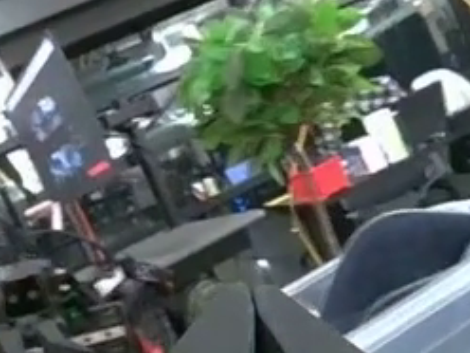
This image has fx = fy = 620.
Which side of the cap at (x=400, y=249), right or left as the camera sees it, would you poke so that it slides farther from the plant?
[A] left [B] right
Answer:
[A]
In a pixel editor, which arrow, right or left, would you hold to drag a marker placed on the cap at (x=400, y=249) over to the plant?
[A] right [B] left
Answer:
[B]
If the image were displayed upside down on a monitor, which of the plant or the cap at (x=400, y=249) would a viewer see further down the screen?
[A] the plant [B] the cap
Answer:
[A]
